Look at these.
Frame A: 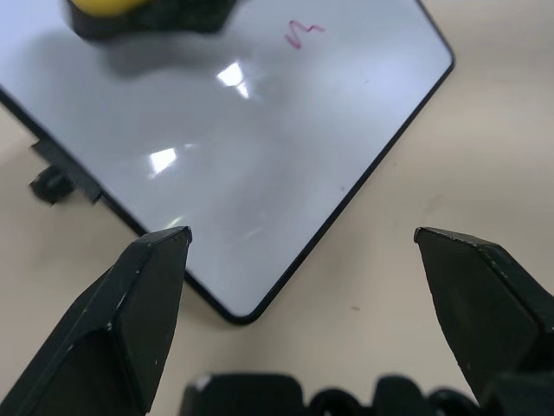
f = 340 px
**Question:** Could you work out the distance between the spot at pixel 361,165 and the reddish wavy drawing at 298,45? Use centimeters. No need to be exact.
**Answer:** approx. 8 centimetres

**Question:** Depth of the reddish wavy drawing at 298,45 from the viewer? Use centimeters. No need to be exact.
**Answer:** approx. 19 centimetres

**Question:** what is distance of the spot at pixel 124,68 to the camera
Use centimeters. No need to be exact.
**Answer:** approx. 14 centimetres

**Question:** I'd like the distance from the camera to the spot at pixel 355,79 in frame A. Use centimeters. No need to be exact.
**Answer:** approx. 21 centimetres

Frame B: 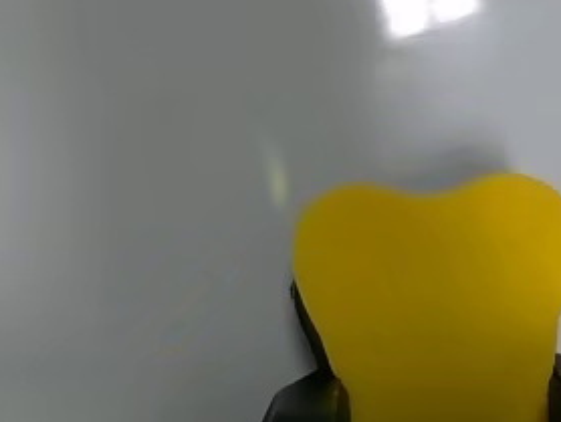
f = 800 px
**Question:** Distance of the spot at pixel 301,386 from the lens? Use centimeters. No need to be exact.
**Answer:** approx. 8 centimetres

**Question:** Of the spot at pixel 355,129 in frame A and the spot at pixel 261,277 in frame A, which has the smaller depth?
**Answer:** the spot at pixel 261,277 in frame A

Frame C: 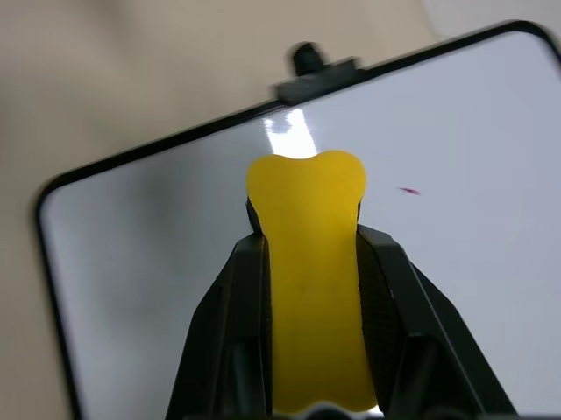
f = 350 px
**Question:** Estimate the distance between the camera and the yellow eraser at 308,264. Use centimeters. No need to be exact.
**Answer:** approx. 9 centimetres

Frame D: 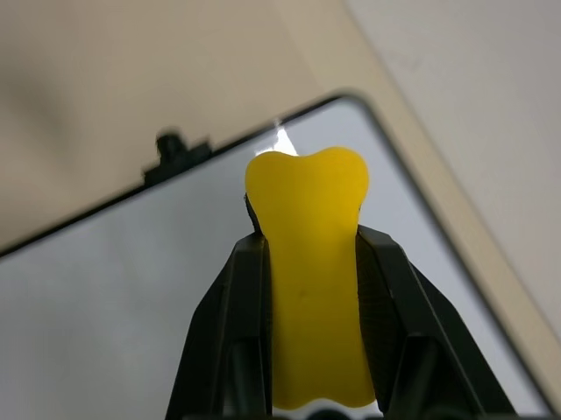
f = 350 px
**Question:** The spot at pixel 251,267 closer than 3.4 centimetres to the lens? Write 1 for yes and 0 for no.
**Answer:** 0

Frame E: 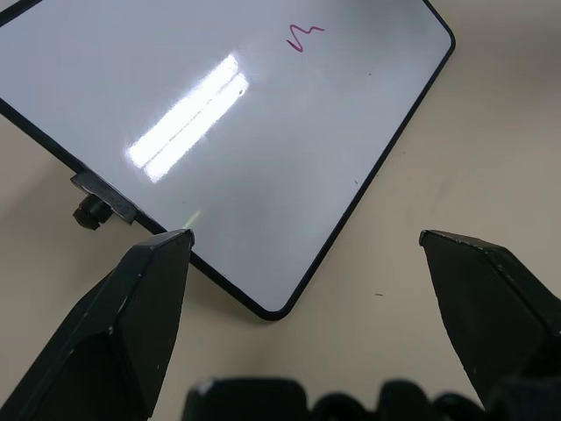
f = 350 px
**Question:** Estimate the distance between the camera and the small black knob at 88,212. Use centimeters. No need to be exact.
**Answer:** approx. 13 centimetres

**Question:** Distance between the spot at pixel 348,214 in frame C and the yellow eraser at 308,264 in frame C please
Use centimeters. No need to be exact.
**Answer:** approx. 2 centimetres

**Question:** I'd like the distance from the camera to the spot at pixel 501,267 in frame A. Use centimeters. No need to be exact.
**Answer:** approx. 7 centimetres

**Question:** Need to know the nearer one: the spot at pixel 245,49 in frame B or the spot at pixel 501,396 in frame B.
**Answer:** the spot at pixel 501,396 in frame B

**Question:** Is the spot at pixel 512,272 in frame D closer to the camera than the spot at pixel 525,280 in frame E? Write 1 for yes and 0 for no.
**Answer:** 0

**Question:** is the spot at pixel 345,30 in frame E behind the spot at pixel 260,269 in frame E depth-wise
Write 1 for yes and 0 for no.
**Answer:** 1

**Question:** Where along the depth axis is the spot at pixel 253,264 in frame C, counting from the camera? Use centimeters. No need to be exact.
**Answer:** approx. 8 centimetres

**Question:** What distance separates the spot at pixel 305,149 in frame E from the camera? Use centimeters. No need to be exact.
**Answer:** approx. 19 centimetres

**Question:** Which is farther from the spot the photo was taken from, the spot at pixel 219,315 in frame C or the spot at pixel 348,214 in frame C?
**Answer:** the spot at pixel 348,214 in frame C

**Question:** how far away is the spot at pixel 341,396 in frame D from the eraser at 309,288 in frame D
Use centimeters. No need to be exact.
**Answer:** approx. 3 centimetres

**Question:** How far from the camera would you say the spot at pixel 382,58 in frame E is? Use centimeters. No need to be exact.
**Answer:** approx. 23 centimetres

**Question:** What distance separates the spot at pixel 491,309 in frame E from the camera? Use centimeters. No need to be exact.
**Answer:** approx. 7 centimetres

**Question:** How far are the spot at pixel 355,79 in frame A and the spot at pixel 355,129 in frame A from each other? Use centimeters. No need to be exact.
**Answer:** approx. 3 centimetres

